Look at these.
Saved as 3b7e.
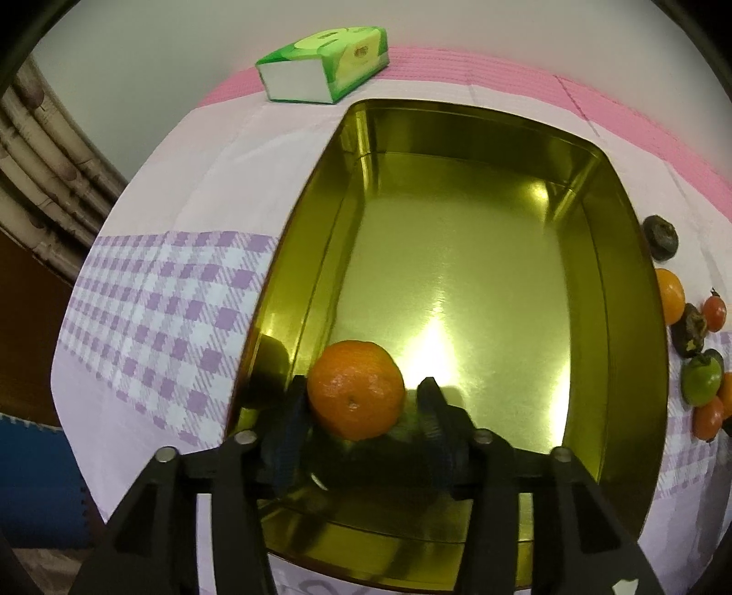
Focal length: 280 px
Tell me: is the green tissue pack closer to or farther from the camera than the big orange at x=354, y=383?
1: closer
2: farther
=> 2: farther
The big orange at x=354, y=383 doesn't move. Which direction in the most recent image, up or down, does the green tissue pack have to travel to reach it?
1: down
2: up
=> 1: down
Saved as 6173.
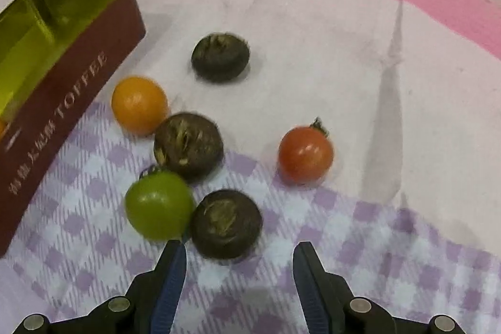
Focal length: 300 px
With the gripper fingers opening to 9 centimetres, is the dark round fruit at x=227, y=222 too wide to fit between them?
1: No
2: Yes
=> 1: No
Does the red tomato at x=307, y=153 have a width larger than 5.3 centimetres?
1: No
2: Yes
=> 1: No
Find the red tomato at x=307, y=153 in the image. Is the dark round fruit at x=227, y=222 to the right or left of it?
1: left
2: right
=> 1: left
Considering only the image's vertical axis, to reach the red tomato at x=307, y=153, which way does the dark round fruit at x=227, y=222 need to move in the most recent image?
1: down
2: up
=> 2: up
